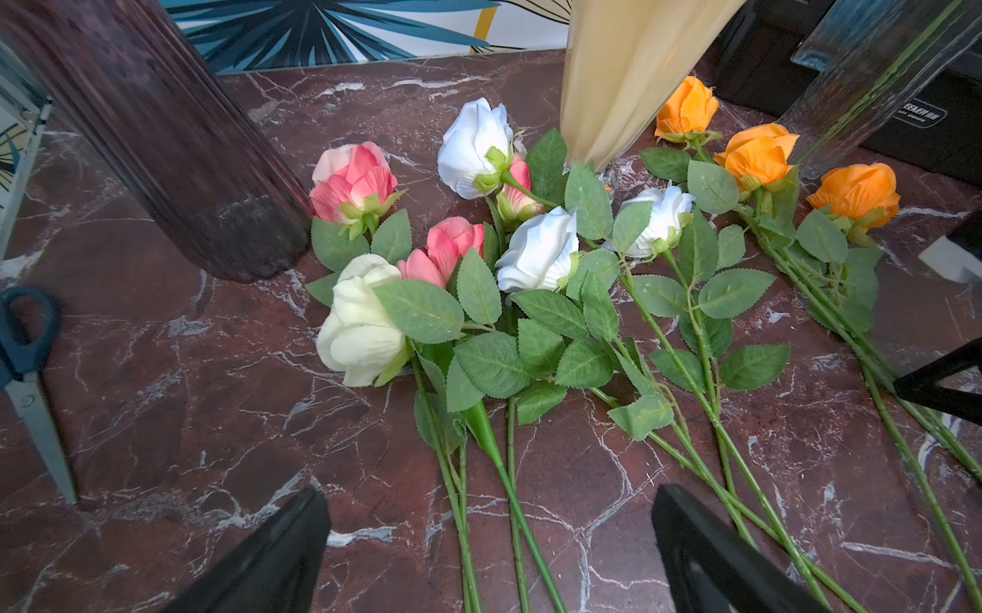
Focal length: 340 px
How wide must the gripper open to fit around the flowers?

2.2 in

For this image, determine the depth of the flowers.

10.0 in

